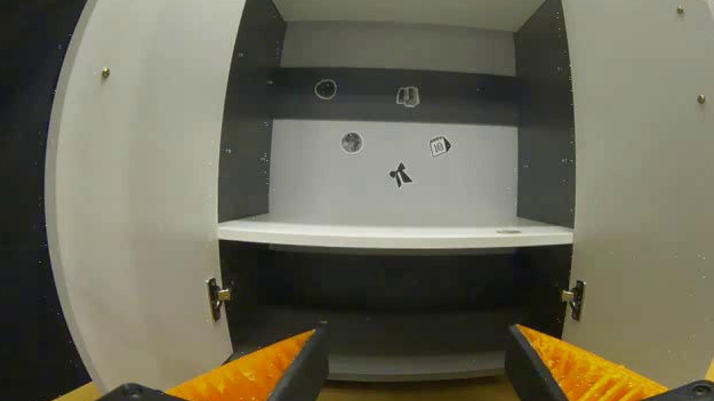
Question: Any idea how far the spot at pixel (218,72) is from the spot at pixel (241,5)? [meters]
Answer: approx. 0.119 m

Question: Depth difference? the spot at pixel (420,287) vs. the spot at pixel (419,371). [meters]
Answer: approx. 0.248 m

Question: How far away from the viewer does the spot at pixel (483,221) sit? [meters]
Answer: approx. 0.684 m

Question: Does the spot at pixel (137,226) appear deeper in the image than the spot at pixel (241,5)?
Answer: no

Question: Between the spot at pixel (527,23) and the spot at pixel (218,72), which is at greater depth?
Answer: the spot at pixel (527,23)

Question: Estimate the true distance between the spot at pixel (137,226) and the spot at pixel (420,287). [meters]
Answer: approx. 0.537 m

